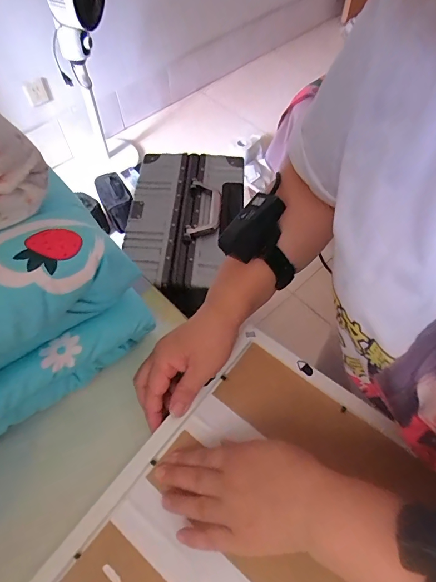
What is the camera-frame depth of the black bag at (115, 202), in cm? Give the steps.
Opposite edges: (97, 177), (124, 232)
Physical size parallel to the image plane: about 23.8 cm
Size in the image = sqrt((124 - 97)^2 + (232 - 177)^2) = 61 px
Focal length: about 380 px
Distance = focal length * physical size / size in the image = 380 * 23.8 / 61 = 148.3 cm
